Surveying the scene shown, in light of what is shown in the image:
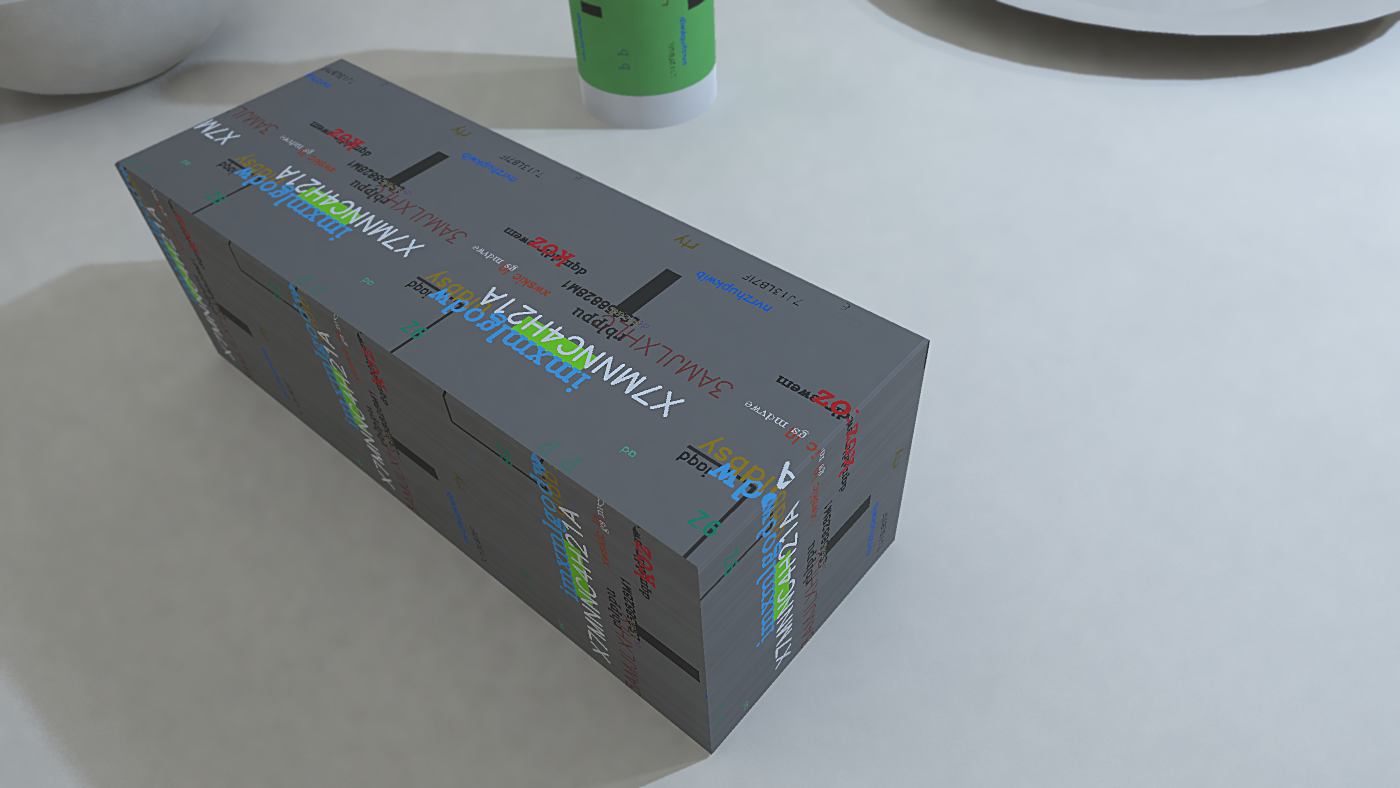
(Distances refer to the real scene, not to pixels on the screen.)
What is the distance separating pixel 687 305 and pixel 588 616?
0.237 ft

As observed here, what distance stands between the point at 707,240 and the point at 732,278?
15mm

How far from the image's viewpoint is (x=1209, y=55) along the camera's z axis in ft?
1.39

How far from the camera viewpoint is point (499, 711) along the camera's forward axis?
222 mm

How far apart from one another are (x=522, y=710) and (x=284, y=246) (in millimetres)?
123

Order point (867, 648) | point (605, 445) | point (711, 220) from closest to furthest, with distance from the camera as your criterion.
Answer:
point (605, 445) < point (867, 648) < point (711, 220)

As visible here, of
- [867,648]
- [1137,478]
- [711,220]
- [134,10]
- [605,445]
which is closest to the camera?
[605,445]

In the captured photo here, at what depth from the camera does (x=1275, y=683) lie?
0.22 meters

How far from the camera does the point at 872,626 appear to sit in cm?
23.3

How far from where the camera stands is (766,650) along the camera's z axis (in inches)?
8.21

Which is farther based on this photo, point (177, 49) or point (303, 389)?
point (177, 49)

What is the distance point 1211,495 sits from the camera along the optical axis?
257 mm

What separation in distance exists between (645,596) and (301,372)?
12.8cm

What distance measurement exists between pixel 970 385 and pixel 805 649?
0.10 metres

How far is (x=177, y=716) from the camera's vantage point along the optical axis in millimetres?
224

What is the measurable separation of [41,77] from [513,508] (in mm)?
344

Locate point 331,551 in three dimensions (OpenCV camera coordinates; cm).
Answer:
(-9.8, 4.2, 25.5)

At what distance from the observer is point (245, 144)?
0.26 meters

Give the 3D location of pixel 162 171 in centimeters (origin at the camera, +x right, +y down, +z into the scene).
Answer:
(-14.3, -5.9, 25.5)

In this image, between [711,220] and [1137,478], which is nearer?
[1137,478]

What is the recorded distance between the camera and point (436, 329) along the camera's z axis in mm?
207

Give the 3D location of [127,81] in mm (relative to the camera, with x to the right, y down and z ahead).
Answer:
(-255, -139, 429)

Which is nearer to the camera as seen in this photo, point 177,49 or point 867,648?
point 867,648
